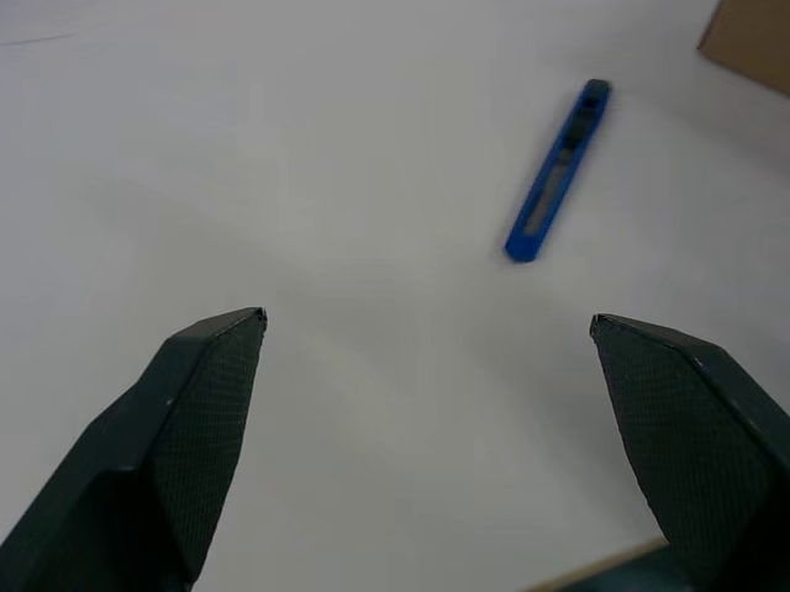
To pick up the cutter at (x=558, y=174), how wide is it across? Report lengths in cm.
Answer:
~1.5 centimeters
